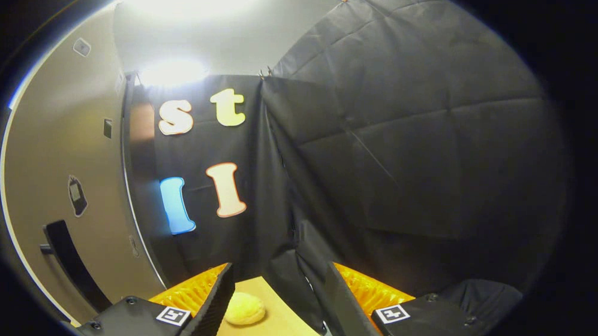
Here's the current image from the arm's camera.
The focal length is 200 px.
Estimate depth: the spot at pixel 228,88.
103.9cm
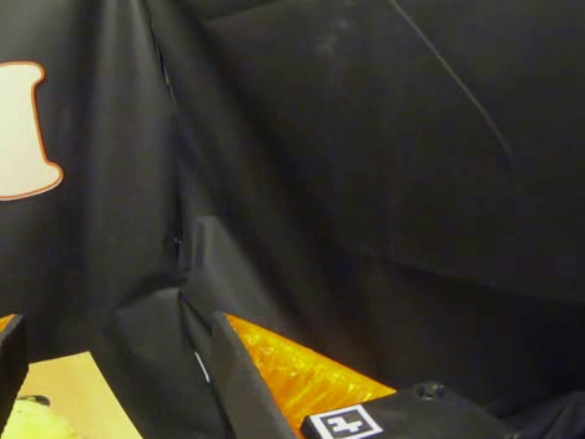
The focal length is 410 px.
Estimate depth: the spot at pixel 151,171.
80.0cm
